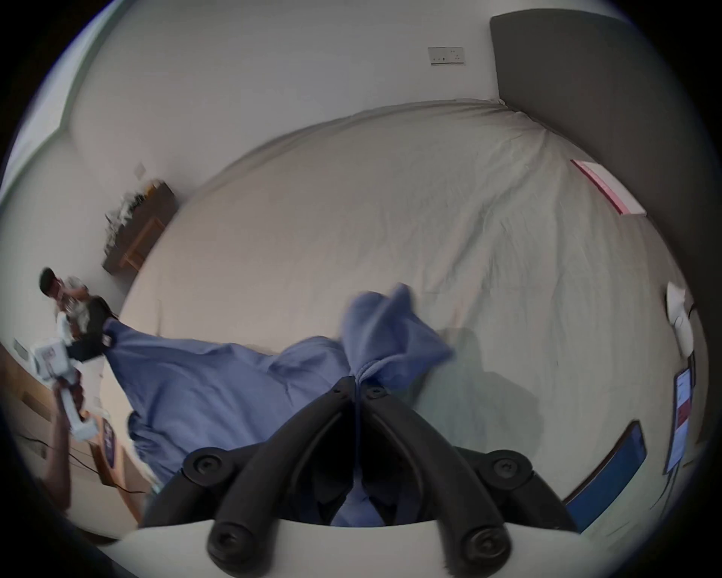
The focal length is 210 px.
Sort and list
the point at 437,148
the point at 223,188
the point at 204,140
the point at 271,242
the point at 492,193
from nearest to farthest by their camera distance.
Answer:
the point at 492,193 → the point at 271,242 → the point at 437,148 → the point at 223,188 → the point at 204,140

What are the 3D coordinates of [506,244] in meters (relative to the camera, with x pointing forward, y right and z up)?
(0.233, 0.190, 0.059)

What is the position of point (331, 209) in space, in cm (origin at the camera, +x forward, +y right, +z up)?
(37.7, -5.6, 14.9)

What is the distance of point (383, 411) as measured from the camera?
0.237ft

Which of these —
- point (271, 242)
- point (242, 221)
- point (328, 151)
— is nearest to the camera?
point (271, 242)

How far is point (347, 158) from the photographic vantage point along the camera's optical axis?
0.495 m

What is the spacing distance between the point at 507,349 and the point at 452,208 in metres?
0.218

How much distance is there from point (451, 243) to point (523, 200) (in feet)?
0.559

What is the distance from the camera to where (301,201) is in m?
0.430

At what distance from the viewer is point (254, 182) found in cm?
63.7

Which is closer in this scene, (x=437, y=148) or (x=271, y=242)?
(x=271, y=242)

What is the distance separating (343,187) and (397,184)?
0.381ft

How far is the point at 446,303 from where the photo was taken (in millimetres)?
221

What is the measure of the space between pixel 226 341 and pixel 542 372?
40.9 cm

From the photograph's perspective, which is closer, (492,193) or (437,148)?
(492,193)

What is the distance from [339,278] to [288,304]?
0.264 feet

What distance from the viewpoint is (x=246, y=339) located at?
27.4 cm

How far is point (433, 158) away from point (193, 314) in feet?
1.979

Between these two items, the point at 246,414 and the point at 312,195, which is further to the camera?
the point at 312,195

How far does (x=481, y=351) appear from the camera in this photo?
7.18 inches

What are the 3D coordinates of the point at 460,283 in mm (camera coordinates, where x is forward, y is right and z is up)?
(227, 113, 6)

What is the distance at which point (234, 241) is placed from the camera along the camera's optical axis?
0.438m

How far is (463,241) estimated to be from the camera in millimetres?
255
